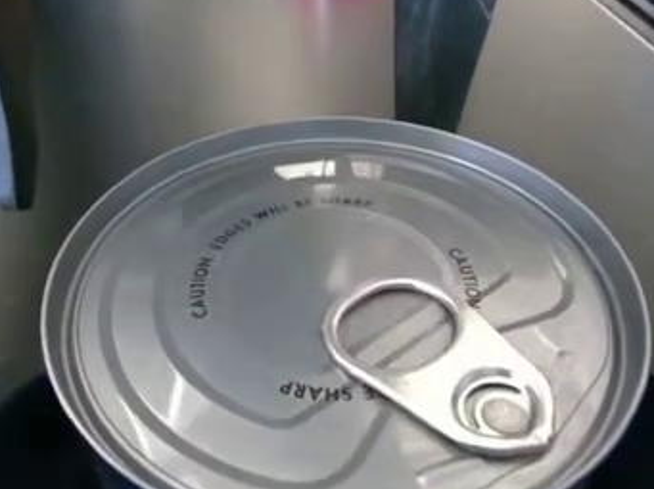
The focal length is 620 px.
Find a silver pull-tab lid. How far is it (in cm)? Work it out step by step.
Position in the image: (476, 394)
Edges: (344, 300), (553, 432)
Size in the image = √((553 − 344)² + (432 − 300)²) = 247 px
Physical size ≈ 3.0 cm
Depth = focal length × physical size ÷ size in the image = 620 × 3.0 ÷ 247 = 7.5 cm
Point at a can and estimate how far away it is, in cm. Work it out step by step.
Position in the image: (344, 325)
Edges: (45, 351), (649, 351)
Size in the image = 649 − 45 = 604 px
Physical size ≈ 7.8 cm
Depth = focal length × physical size ÷ size in the image = 620 × 7.8 ÷ 604 = 8.0 cm
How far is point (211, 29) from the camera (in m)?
0.25
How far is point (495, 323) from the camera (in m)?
0.08
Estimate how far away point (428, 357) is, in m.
0.08
